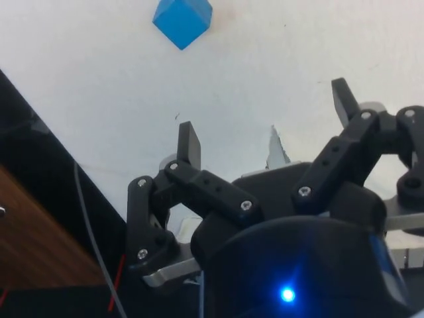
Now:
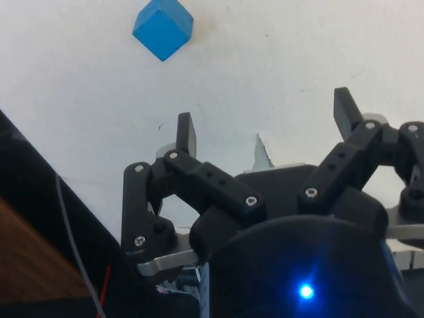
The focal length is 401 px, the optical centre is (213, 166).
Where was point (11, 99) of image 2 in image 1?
[33, 86]
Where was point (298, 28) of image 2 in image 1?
[316, 19]
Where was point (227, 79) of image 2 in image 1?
[244, 70]
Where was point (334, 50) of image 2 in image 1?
[351, 41]
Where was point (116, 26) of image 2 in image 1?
[137, 15]
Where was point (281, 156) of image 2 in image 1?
[296, 148]
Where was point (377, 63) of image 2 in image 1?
[395, 56]
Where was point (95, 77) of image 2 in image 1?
[114, 65]
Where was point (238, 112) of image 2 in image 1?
[254, 103]
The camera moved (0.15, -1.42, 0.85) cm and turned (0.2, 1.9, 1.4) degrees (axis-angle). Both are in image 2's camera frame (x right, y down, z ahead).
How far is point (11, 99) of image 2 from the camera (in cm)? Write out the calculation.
Same point in image 1: (33, 86)
Lens distortion: small
With the camera's turn undone = (33, 86) rotated by (-0.2, -1.9, -1.4) degrees = (15, 91)
Parallax in y = 91 − 99 = -8 px, too small to triangulate
Estimated depth ≈ 61.6 cm
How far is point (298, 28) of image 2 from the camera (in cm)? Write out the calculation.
Same point in image 1: (316, 19)
Lens distortion: small
With the camera's turn undone = (316, 19) rotated by (-0.2, -1.9, -1.4) degrees = (298, 19)
Parallax in y = 19 − 28 = -9 px, too small to triangulate
Estimated depth ≈ 51.0 cm
